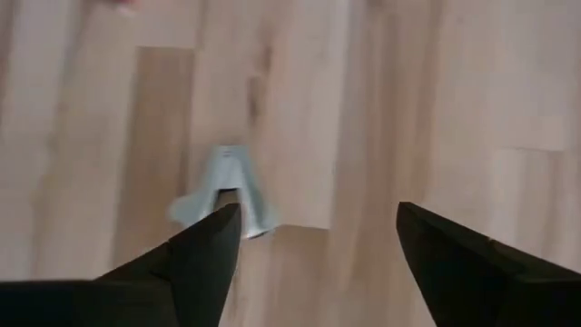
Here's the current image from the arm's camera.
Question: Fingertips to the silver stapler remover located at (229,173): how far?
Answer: Roughly 3.4 in.

